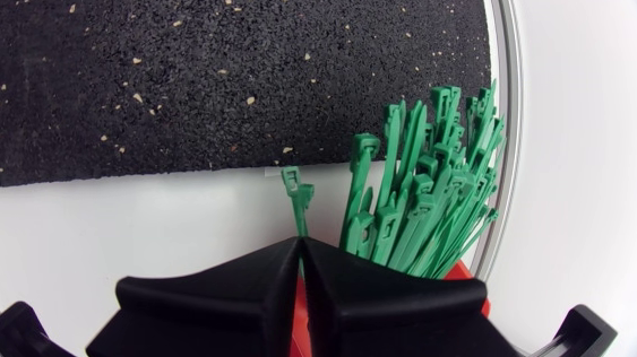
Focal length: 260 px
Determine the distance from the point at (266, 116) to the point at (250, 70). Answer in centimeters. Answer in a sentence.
The vector from the point at (266, 116) to the point at (250, 70) has a length of 3cm.
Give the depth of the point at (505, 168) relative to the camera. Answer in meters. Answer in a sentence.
The point at (505, 168) appears at a camera distance of 0.36m.
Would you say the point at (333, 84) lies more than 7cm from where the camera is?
Yes.
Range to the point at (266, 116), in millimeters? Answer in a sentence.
The camera sees the point at (266, 116) at a depth of 145mm.
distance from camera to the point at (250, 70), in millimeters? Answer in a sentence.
From where the picture was taken, the point at (250, 70) is about 133mm away.
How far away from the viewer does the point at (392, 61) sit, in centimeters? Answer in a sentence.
From where the picture was taken, the point at (392, 61) is about 18cm away.
